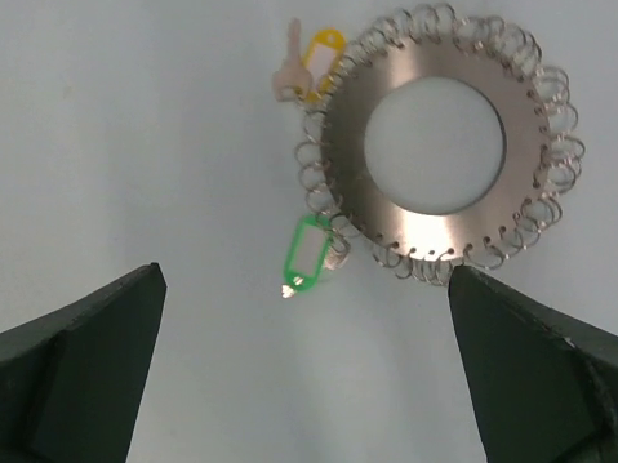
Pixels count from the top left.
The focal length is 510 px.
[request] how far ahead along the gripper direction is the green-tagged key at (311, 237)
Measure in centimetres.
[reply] 10.9cm from the fingertips.
